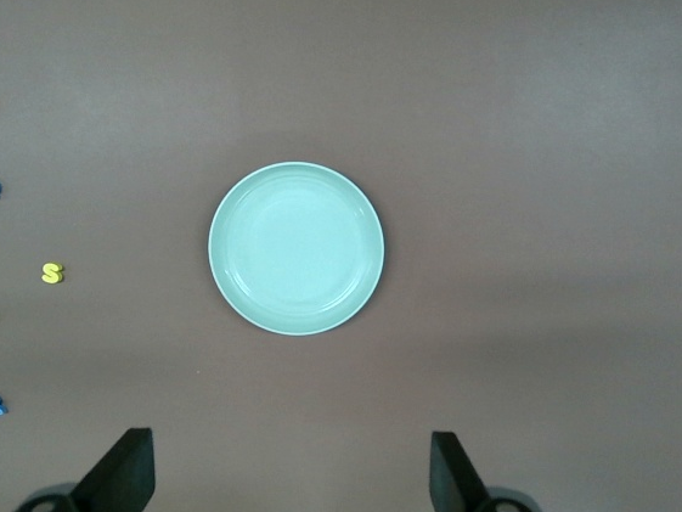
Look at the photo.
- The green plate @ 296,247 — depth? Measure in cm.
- 54.9 centimetres
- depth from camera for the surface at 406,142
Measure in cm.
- 53.8 centimetres
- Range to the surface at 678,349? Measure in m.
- 0.583 metres
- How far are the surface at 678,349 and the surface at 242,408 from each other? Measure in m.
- 0.548 metres
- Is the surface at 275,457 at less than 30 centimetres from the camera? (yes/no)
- no
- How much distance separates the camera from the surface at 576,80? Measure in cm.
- 53.0 centimetres
